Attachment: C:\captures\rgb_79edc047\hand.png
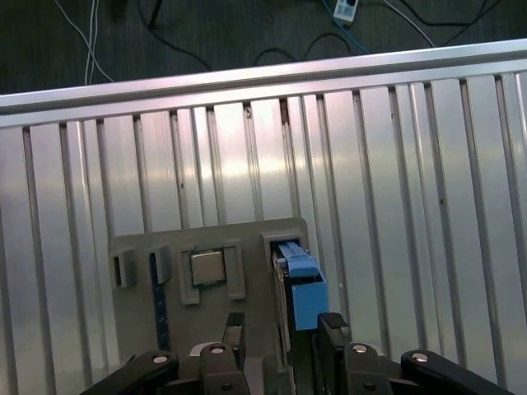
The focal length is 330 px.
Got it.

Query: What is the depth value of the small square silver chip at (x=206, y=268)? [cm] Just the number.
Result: 33.0
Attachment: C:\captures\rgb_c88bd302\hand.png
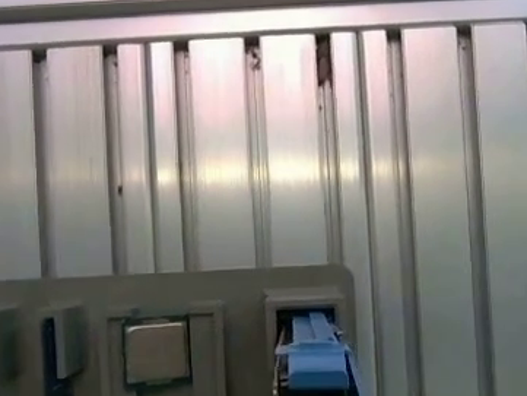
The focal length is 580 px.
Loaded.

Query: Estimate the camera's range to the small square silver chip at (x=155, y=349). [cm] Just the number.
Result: 30.2
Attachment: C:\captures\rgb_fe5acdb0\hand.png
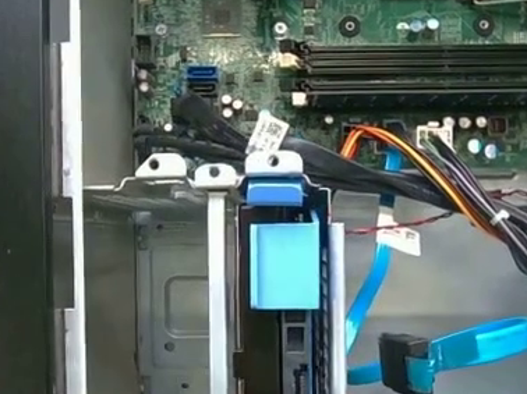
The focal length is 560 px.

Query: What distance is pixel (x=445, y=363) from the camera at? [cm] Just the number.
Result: 20.1
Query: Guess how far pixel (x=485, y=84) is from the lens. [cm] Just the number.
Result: 30.2
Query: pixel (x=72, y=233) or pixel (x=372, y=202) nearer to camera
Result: pixel (x=72, y=233)
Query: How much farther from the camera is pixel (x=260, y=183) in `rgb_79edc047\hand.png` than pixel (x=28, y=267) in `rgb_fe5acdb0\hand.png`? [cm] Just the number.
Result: 20.2
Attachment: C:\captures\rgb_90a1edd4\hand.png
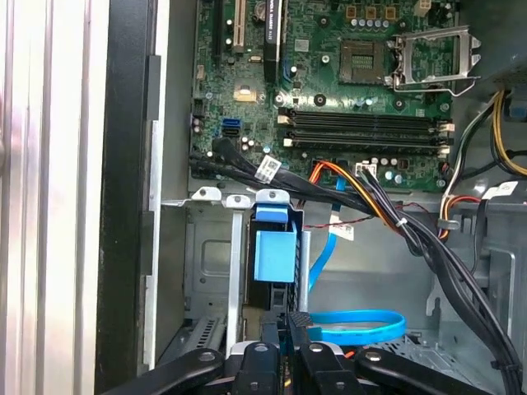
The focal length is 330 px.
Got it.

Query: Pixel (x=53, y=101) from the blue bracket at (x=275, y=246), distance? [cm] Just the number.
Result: 30.1
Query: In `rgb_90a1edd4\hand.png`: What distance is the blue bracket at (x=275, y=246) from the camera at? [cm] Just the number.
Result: 17.0
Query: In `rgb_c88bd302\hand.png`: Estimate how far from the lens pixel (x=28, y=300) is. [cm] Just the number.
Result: 31.5
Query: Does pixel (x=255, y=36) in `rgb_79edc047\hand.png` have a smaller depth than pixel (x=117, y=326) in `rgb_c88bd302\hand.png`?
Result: No
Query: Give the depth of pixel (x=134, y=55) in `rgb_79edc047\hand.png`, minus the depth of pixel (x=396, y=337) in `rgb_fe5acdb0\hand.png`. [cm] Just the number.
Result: 98.4
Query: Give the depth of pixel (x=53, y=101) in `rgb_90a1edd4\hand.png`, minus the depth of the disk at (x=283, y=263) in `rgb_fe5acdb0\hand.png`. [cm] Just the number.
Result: 16.5
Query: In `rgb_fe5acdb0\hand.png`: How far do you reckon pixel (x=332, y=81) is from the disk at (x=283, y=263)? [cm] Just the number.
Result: 16.7
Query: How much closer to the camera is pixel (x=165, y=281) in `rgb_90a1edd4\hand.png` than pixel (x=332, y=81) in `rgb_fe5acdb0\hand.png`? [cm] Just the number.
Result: 5.5
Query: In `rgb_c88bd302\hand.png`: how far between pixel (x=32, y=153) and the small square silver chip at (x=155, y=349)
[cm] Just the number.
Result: 13.0
